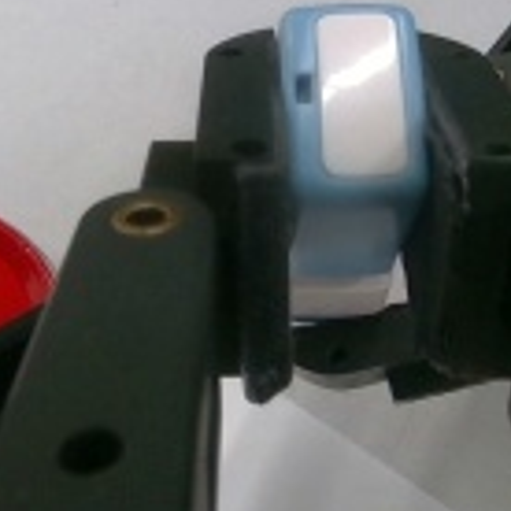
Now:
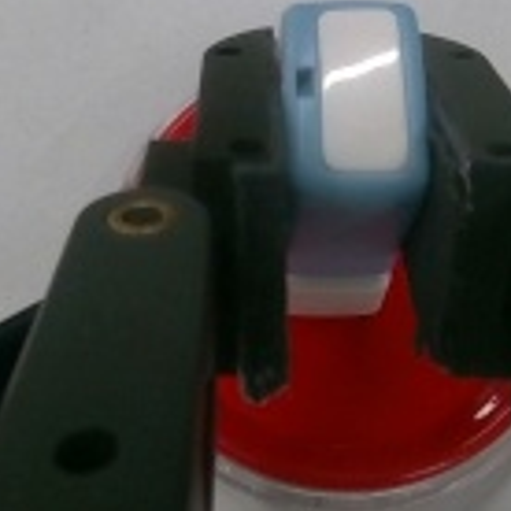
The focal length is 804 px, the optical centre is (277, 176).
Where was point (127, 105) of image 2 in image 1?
out of view
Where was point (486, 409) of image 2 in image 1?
out of view
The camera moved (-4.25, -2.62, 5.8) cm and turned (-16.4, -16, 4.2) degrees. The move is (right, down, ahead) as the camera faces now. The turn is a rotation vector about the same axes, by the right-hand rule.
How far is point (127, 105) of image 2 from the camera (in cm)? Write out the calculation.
In image 1: out of view, so can't triangulate
Depth: about 16.0 cm
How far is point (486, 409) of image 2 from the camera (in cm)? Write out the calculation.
In image 1: out of view, so can't triangulate
Depth: about 12.3 cm
